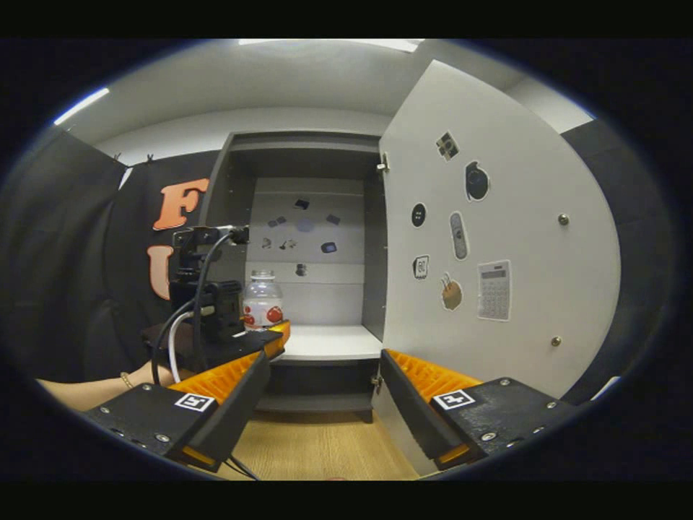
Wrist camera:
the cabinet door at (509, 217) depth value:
15.2 centimetres
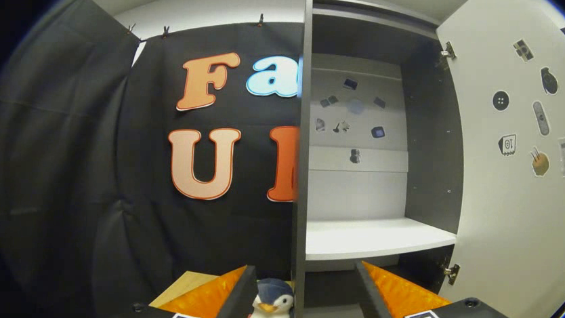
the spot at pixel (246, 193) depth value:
80.1 centimetres
